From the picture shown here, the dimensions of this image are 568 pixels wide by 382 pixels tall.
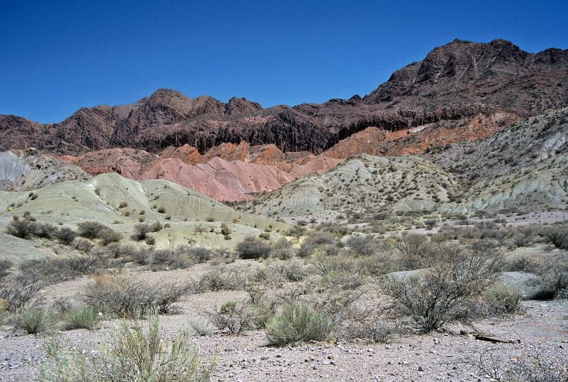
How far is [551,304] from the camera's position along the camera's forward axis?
854 centimetres

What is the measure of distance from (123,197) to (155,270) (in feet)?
62.1

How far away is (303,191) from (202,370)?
54.1m

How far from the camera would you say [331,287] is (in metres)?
11.4

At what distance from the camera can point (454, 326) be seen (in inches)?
277

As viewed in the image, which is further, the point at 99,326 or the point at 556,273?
the point at 556,273

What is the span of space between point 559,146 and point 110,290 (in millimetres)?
56362

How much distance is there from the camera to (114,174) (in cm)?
3838

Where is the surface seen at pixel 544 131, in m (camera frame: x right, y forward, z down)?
(37.69, 51.79, -8.67)

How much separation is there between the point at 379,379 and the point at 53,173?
2597 inches

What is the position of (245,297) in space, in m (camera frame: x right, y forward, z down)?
(-1.25, 11.69, 3.48)

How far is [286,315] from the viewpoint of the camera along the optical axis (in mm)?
6645

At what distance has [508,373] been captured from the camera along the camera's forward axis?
14.1 feet

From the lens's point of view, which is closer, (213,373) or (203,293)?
(213,373)

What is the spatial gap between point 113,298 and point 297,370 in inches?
232

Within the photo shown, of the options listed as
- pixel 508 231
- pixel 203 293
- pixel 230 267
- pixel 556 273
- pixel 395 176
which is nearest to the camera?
pixel 556 273

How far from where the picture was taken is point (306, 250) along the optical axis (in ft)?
74.9

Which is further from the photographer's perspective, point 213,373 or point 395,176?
point 395,176

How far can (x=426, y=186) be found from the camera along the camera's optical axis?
176 feet

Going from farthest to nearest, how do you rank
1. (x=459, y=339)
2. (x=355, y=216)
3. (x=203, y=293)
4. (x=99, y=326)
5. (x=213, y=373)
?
(x=355, y=216), (x=203, y=293), (x=99, y=326), (x=459, y=339), (x=213, y=373)

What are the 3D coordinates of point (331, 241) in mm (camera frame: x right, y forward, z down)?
(3515, 26448, 3758)

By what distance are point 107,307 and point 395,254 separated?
14341mm

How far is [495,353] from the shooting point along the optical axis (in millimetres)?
5321
